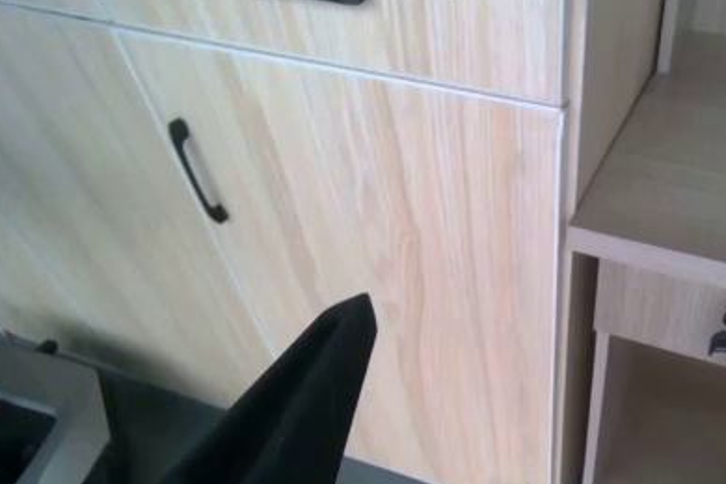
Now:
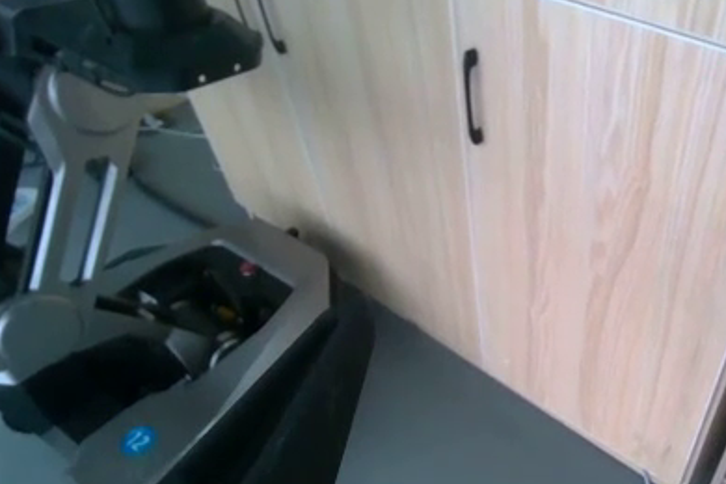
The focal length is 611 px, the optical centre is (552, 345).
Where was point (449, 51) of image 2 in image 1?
[152, 125]
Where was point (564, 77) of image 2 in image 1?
[291, 138]
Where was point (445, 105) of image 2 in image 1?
[171, 183]
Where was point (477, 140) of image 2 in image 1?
[220, 218]
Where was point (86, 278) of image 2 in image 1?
out of view
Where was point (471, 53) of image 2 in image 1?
[178, 124]
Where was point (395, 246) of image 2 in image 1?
[176, 339]
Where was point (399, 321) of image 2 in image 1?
[214, 410]
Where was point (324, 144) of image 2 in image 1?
[50, 242]
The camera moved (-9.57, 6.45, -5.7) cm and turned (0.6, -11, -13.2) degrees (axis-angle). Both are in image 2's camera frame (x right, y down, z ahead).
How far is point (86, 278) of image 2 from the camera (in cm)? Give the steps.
Same point in image 1: out of view, so can't triangulate
Depth by eye ≈ 82.3 cm
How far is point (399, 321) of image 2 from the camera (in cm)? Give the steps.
Same point in image 1: (214, 410)
Lens distortion: small
Corrected for the turn = (214, 410) rotated by (-0.6, 11, 13.2) degrees = (347, 351)
Shift in x = 347 − 399 = -52 px
Pixels from centre = 347 − 552 = -205 px
Depth = (focal length × move right − pixels from centre × move ahead) ÷ shift = (611 × (-9.57) − (-205) × (-5.7)) ÷ (-52) = (-5847.27 − 1168.5) ÷ (-52) = -7015.77 ÷ (-52) = 134.9 cm
